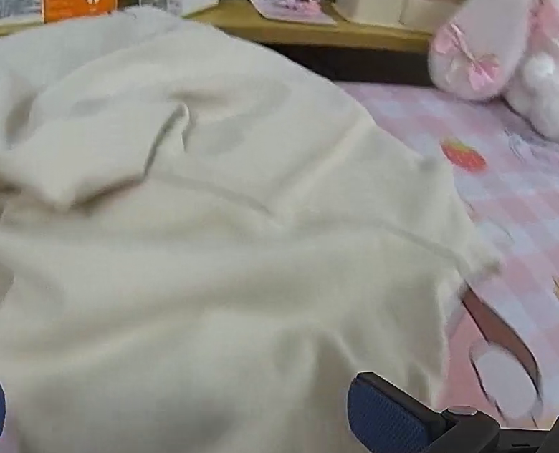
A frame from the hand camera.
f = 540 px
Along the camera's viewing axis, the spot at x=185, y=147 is 21.6 centimetres out.
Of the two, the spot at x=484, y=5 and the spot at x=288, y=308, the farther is the spot at x=484, y=5.
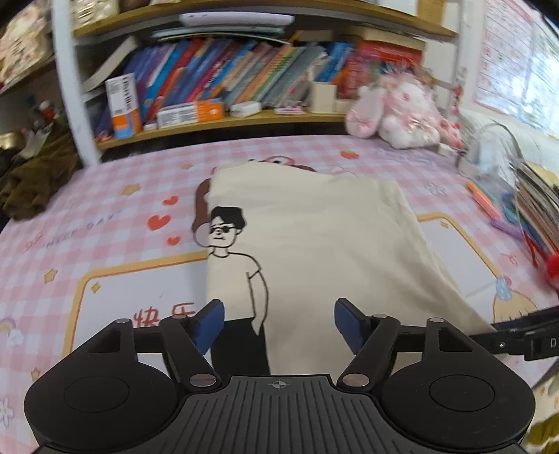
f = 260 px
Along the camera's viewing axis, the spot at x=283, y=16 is 35.5 centimetres out.
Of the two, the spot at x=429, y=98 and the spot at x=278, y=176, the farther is the spot at x=429, y=98.
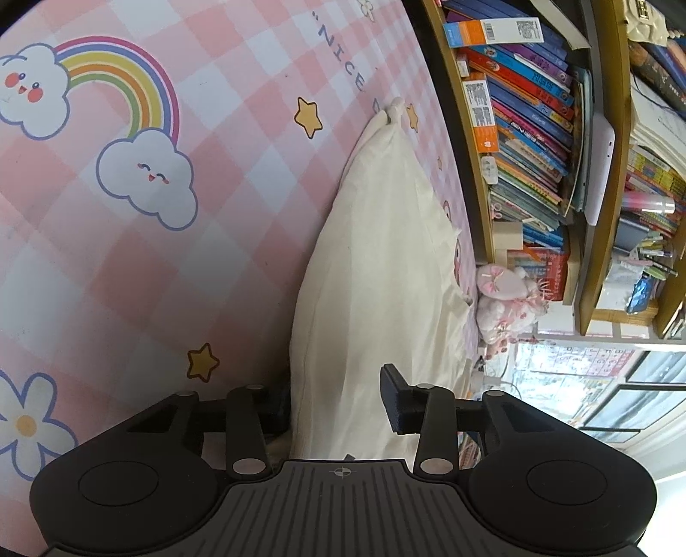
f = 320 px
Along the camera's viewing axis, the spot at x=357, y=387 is 18.9 centimetres out.
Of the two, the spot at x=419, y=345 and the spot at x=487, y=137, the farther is the spot at x=487, y=137.
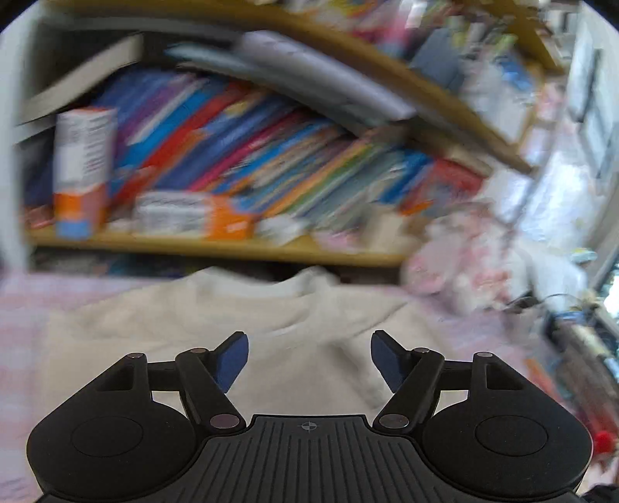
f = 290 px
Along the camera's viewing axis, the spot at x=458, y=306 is 45.9 centimetres out.
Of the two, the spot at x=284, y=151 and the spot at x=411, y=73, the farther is the spot at x=284, y=151.
